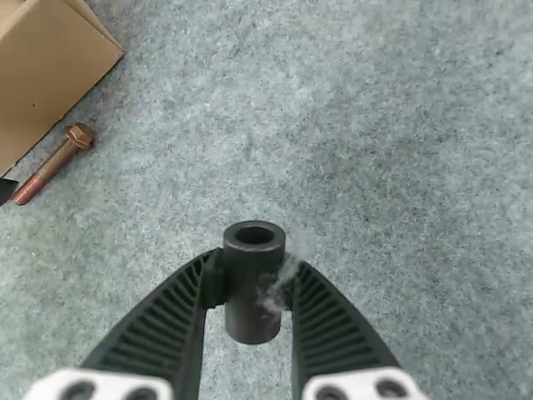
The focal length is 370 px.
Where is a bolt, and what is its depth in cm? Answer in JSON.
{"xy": [52, 162], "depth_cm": 25.3}
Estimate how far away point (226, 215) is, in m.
0.223
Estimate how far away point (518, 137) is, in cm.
18.9
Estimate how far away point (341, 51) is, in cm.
22.2
